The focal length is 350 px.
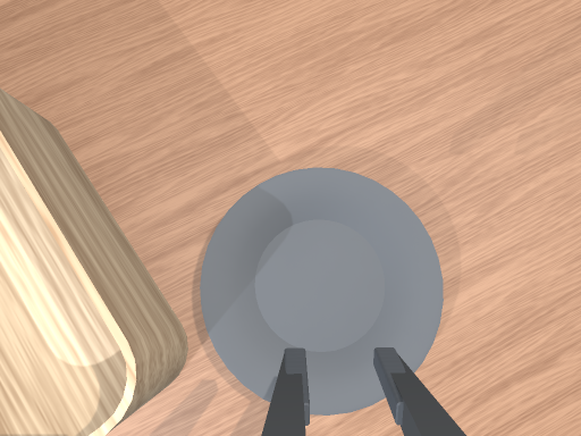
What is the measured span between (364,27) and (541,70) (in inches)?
5.98

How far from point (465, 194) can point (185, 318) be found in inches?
9.20

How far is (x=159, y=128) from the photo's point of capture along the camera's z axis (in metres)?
0.289

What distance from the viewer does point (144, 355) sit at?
0.606 ft

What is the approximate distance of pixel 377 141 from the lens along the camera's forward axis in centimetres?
28.5

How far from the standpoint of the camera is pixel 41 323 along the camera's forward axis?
25.8cm

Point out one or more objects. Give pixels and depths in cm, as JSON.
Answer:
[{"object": "plate", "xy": [320, 285], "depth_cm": 26.0}]

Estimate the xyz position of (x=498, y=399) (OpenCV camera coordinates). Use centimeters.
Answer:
(14.6, 12.7, 24.7)

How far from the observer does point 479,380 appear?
25.0cm

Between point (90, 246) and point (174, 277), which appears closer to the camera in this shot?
point (90, 246)

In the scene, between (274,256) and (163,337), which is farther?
(274,256)

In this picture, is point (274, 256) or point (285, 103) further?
point (285, 103)

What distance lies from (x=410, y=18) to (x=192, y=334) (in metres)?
0.315

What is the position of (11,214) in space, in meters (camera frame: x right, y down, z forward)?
(-0.216, -0.003, 0.274)

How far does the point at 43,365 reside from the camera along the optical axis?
9.93 inches

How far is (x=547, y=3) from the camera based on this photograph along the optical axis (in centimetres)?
30.7

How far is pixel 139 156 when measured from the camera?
285 mm

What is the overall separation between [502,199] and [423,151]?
0.070 meters
